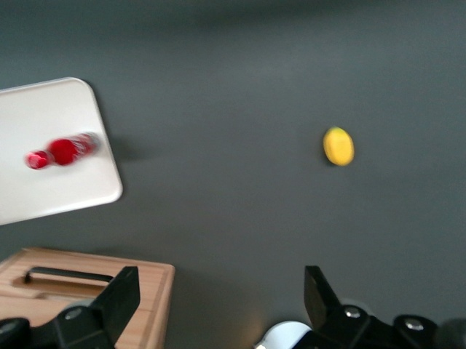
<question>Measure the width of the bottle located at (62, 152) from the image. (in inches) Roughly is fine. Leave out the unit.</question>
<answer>2</answer>
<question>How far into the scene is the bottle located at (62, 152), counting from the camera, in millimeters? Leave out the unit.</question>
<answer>462</answer>
